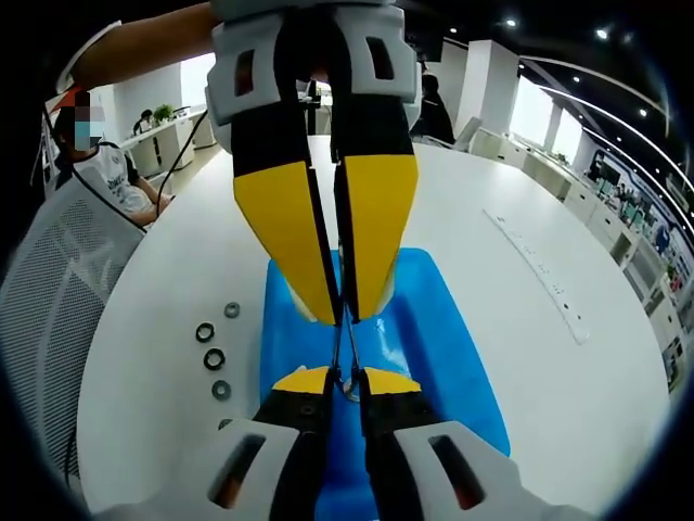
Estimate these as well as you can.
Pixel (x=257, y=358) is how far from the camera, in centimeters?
15.2
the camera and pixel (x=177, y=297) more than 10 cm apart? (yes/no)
yes
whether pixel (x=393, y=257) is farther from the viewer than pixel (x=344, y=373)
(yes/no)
no
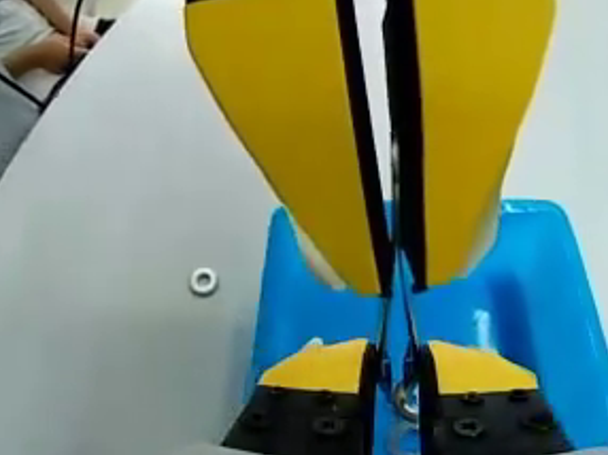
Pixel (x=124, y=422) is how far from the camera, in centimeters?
18.2
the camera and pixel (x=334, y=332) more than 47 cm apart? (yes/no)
no
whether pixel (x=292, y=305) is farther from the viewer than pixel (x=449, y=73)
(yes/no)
yes
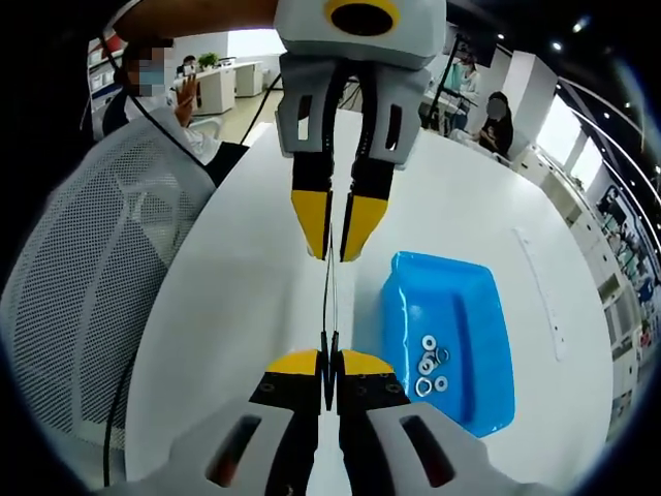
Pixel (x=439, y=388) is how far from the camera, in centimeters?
15.9
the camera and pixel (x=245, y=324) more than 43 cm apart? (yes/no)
no
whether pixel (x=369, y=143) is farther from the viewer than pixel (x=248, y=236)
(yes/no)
no
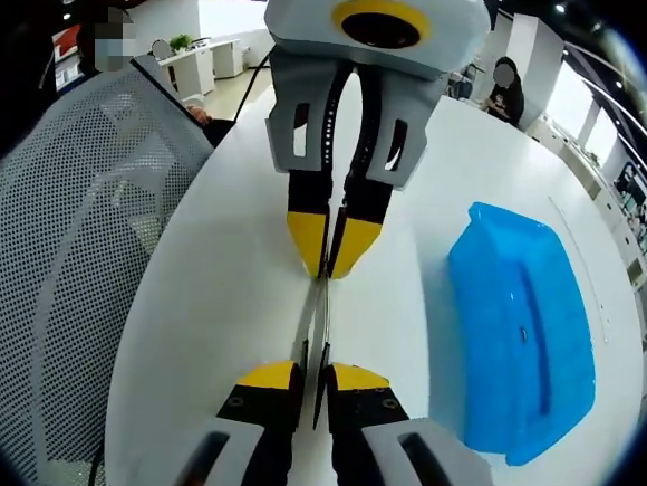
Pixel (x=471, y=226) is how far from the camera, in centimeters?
13.8
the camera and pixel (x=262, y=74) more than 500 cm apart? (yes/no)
no
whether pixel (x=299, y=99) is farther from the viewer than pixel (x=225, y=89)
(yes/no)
no
